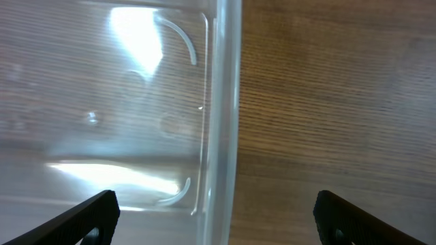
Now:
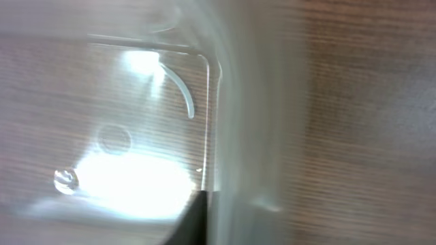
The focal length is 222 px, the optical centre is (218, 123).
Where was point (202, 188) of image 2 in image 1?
[203, 123]
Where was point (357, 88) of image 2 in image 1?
[322, 37]
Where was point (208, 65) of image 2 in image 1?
[206, 20]
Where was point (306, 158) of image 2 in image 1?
[284, 96]
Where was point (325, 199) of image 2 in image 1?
[300, 130]
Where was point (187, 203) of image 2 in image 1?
[191, 137]
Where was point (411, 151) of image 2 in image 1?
[365, 88]
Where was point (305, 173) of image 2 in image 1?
[283, 108]
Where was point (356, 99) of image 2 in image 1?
[321, 45]
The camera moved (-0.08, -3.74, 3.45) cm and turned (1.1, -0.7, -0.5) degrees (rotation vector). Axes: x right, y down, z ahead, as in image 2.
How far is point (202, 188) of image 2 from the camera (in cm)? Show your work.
In image 1: (203, 123)
Lens distortion: small
Corrected for the turn = (203, 123) rotated by (-1.1, 0.7, 0.5) degrees = (206, 127)
Shift in y = 127 - 188 = -61 px
Pixels from centre = 127 - 123 = 4 px
Depth = (focal length × move down - pixels from centre × move ahead) / shift = (222 × (-3.74) - 4 × 3.45) / (-61) = (-830.28 - 13.8) / (-61) = -844.08 / (-61) = 13.8 cm
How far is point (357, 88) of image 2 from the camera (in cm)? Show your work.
In image 1: (322, 37)
Lens distortion: small
Corrected for the turn = (322, 37) rotated by (-1.1, 0.7, 0.5) degrees = (325, 42)
Shift in y = 42 - 88 = -46 px
Pixels from centre = 42 - 123 = -81 px
Depth = (focal length × move down - pixels from centre × move ahead) / shift = (222 × (-3.74) - (-81) × 3.45) / (-46) = (-830.28 - (-279.45)) / (-46) = -550.83 / (-46) = 12.0 cm
